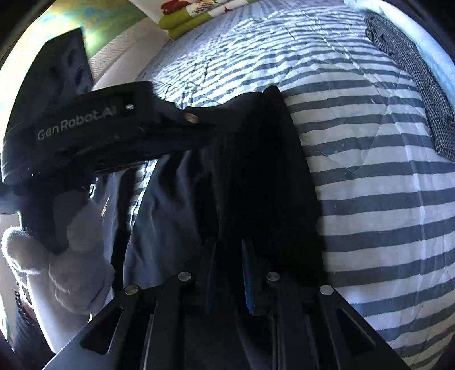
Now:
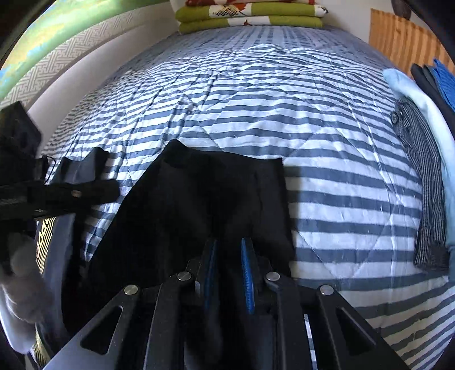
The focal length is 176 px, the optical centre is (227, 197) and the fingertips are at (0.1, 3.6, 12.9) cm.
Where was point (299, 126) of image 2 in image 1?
[279, 66]
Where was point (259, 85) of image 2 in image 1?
[243, 52]
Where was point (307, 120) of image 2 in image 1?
[284, 59]
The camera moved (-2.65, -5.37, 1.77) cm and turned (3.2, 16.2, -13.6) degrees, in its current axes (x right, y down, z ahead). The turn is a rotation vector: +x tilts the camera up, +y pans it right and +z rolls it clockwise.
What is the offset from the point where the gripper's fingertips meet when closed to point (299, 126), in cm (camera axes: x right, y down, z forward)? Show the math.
In image 1: (279, 66)
Lens distortion: too large to triangulate
Depth by eye ≈ 15.3 cm
Right of the camera ≈ 7.1 cm
Down from the camera ≈ -7.0 cm
From the fingertips = (right, down, depth) − fingertips = (7.1, -7.0, 15.3) − (0.1, 3.6, 12.9) = (7.0, -10.6, 2.4) cm
Between the fingers? no
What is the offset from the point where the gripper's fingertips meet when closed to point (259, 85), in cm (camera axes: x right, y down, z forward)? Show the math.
In image 1: (243, 52)
Lens distortion: too large to triangulate
Depth by eye ≈ 20.1 cm
Right of the camera ≈ 4.3 cm
Down from the camera ≈ -15.3 cm
From the fingertips = (right, down, depth) − fingertips = (4.3, -15.3, 20.1) − (0.1, 3.6, 12.9) = (4.2, -18.9, 7.2) cm
Between the fingers? no
